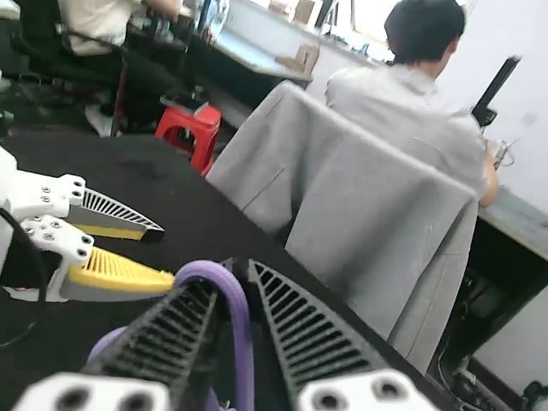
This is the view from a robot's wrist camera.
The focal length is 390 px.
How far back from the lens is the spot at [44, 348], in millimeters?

approx. 405mm

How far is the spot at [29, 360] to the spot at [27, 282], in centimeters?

approx. 22.4cm

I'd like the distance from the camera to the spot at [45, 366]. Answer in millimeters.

approx. 390mm

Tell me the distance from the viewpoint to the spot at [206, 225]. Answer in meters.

approx. 0.674m

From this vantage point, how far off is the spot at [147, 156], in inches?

approx. 31.4in

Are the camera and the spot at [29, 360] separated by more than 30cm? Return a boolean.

true

